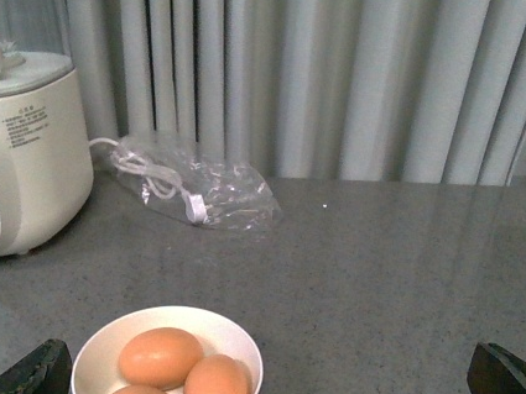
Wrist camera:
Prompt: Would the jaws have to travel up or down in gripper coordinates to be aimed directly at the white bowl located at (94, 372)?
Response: down

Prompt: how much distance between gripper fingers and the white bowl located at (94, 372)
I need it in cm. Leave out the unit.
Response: 25.3

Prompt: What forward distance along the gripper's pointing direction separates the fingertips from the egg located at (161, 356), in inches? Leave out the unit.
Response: 6.8

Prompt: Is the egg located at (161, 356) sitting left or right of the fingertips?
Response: left

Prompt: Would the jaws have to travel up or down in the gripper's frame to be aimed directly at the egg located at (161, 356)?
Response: down

